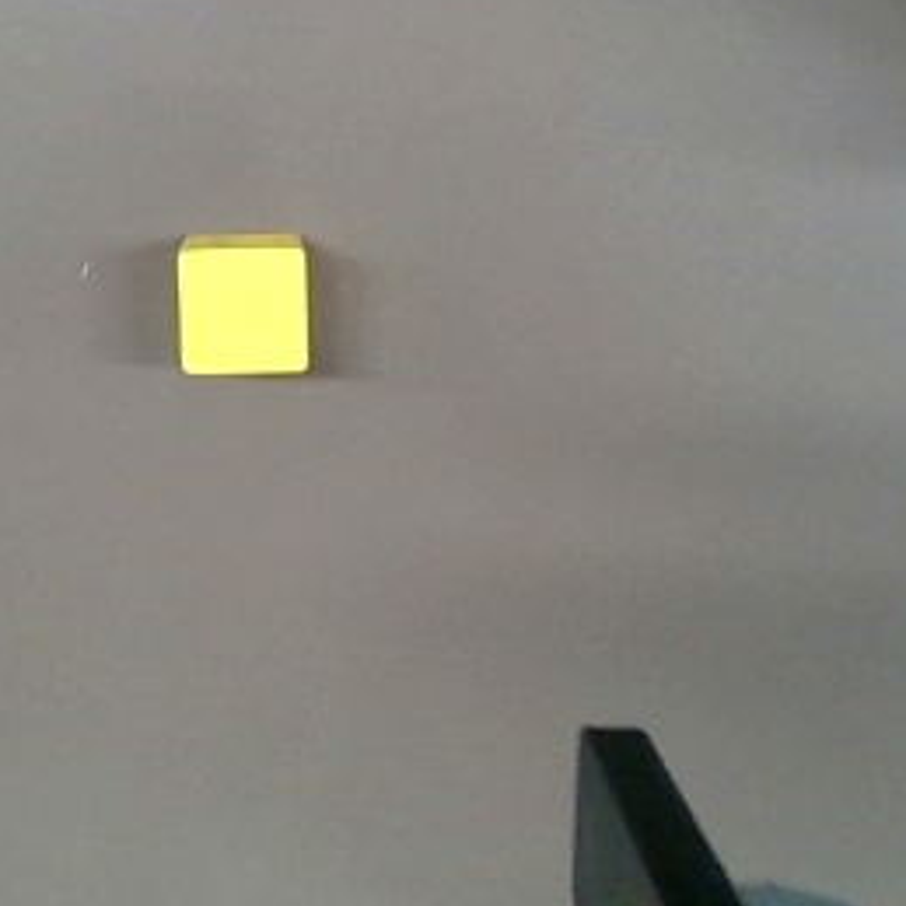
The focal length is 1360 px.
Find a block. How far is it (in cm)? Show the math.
Location: (239, 306)
Edge pixels: (244, 236), (244, 376)
Size in the image = 376 - 236 = 140 px
Real size ~ 5.5 cm
Depth = focal length * real size / size in the image = 1360 * 5.5 / 140 = 53.4 cm
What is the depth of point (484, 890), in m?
0.617
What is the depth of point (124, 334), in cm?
58.0
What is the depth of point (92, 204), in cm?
57.2
